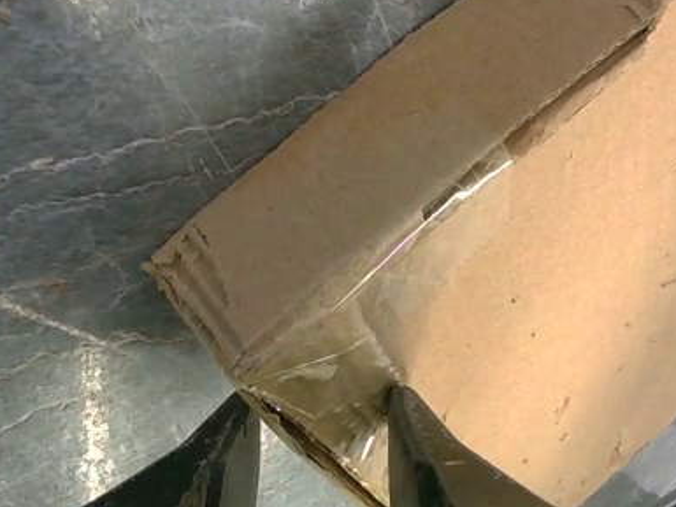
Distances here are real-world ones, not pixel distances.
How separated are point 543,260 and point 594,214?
1.4 cm

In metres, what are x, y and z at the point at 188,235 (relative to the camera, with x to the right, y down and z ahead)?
(-0.027, -0.003, 0.124)

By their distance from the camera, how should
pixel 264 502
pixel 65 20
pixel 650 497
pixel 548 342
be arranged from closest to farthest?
pixel 65 20 < pixel 548 342 < pixel 264 502 < pixel 650 497

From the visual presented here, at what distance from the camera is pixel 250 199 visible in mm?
122

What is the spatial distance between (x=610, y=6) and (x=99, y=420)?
0.125 m

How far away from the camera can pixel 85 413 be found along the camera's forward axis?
5.41 inches

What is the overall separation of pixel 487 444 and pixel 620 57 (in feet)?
0.334

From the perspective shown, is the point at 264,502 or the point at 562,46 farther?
the point at 264,502

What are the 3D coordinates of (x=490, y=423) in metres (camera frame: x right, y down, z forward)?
(0.039, 0.043, 0.172)

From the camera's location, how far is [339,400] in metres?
0.127

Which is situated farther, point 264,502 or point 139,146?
point 264,502

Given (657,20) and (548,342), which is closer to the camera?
(657,20)

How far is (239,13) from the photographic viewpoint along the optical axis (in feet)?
0.367

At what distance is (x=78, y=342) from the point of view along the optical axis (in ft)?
0.418

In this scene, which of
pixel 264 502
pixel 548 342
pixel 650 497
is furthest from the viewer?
pixel 650 497

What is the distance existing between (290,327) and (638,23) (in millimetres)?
78

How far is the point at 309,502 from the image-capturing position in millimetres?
208

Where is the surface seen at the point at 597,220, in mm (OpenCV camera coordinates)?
(55, -7, 146)

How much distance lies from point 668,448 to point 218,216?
0.404 metres

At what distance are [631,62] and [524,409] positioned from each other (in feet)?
0.306

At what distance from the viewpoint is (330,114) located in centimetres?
12.8

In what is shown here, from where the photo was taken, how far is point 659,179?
0.153 meters

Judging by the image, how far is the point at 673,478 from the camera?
0.491 metres
